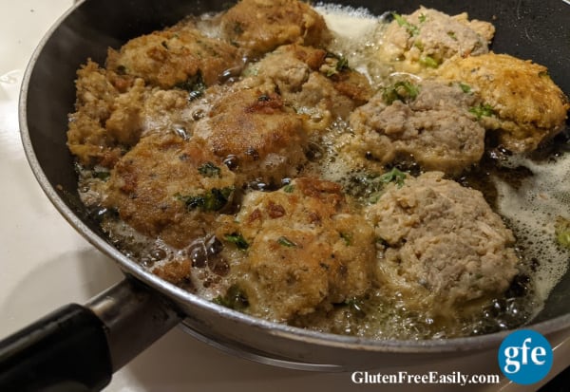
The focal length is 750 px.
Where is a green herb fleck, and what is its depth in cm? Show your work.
Position in the image: (208, 199)
Opposite edges: (179, 199), (231, 195)
Apparent size = sqrt((231 - 179)^2 + (199 - 195)^2) = 52 px
True size: about 2.6 cm
Depth = focal length * true size / apparent size = 750 * 2.6 / 52 = 37.5 cm
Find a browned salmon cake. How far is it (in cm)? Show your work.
Position in the image: (298, 250)
Opposite edges: (226, 250), (372, 248)
Apparent size = sqrt((372 - 226)^2 + (250 - 248)^2) = 146 px
True size: about 6.9 cm
Depth = focal length * true size / apparent size = 750 * 6.9 / 146 = 35.4 cm
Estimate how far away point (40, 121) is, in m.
0.388
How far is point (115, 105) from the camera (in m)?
0.426
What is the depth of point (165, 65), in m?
0.446
